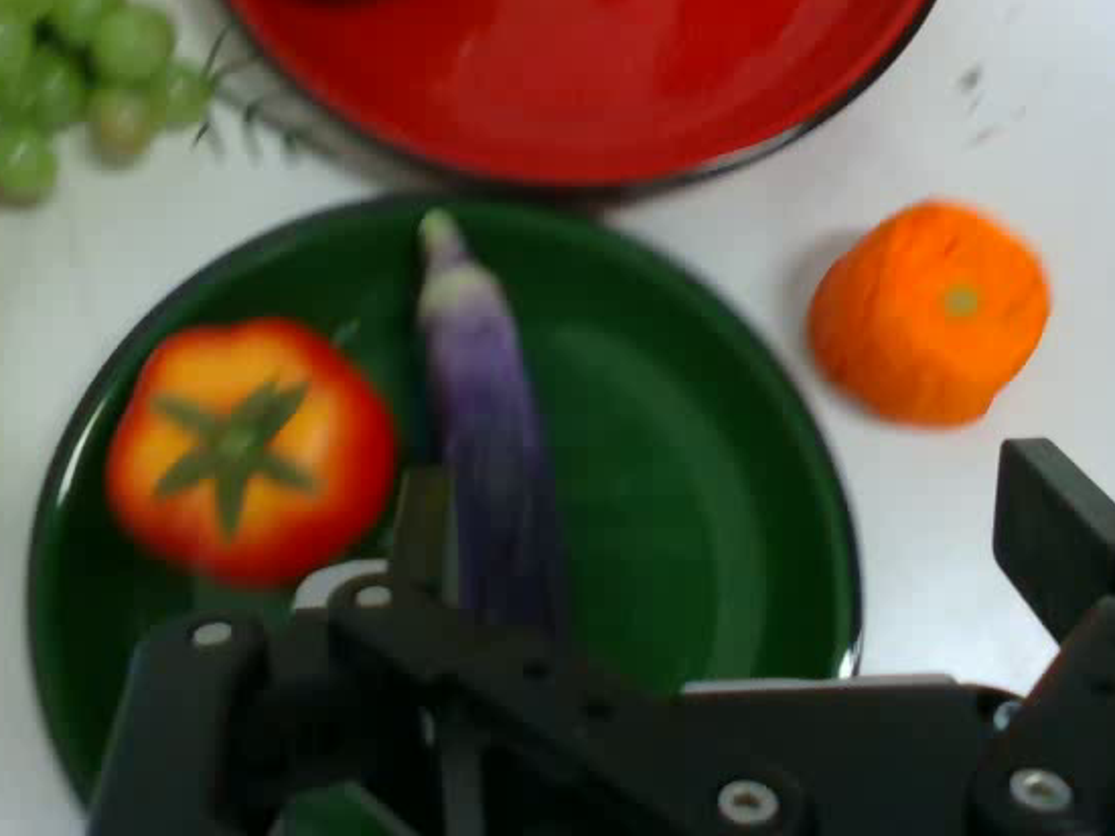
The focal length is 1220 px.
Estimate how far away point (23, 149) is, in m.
0.354
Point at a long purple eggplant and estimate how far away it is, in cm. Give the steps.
Pixel: (493, 439)
Opposite edges: (442, 433), (540, 420)
Size in the image = √((540 − 442)² + (433 − 420)²) = 99 px
Actual size ≈ 2.7 cm
Depth = focal length × actual size / size in the image = 1220 × 2.7 / 99 = 33.3 cm
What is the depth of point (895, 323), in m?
0.325
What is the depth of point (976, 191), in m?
0.379
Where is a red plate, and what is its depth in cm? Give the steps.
Pixel: (629, 23)
Opposite edges: (246, 26), (917, 26)
Size in the image = 917 − 246 = 671 px
Actual size ≈ 19.0 cm
Depth = focal length × actual size / size in the image = 1220 × 19.0 / 671 = 34.5 cm
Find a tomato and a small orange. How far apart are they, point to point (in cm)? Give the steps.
Tomato: pixel (254, 441), depth ≈ 30.1 cm
Small orange: pixel (931, 313), depth ≈ 32.3 cm
Offset in the image plane ≈ 17.6 cm
Depth offset = 32.3 − 30.1 = 2.2 cm
Total distance = √(offset in the image plane² + depth offset²) = √(17.6² + 2.2²) = 17.7 cm
